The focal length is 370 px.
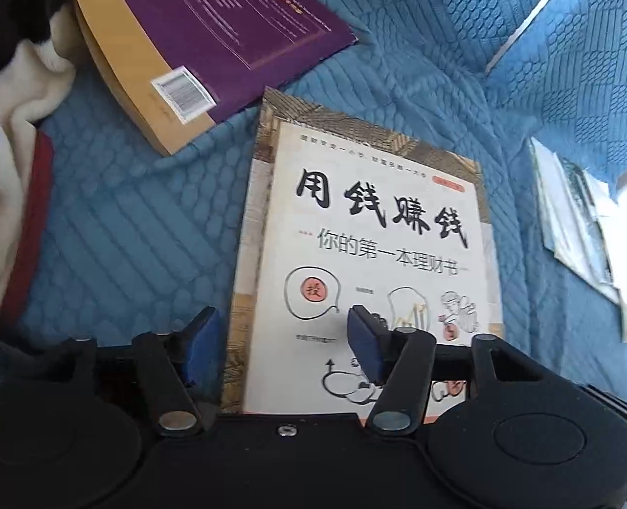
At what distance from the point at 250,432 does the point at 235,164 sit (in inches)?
6.85

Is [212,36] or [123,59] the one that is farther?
[212,36]

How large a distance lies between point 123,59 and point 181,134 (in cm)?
6.0

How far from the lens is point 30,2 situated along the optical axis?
0.358 ft

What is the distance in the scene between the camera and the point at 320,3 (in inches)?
11.42

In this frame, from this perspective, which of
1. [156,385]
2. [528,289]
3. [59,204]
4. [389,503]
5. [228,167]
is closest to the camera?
[389,503]

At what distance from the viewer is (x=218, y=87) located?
210 mm

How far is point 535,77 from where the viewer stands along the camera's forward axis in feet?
1.119

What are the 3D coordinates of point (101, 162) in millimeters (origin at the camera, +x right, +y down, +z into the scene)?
(-119, -51, 177)

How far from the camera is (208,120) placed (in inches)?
8.03

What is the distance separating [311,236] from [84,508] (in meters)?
0.183

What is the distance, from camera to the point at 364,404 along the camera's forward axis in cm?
18.7

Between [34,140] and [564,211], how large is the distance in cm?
48.5

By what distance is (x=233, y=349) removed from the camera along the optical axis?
0.569 ft

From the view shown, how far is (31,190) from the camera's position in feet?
0.451

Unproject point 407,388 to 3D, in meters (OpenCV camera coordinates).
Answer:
(0.021, 0.029, 0.074)

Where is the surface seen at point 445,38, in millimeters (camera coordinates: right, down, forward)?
(159, -246, 351)

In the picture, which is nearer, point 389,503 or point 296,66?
point 389,503

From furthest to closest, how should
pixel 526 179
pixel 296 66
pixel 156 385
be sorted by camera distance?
pixel 526 179 > pixel 296 66 > pixel 156 385

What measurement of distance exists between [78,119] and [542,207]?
0.421m

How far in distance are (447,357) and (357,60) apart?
0.881 feet

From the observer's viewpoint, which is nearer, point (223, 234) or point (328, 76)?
point (223, 234)

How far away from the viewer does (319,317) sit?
195mm
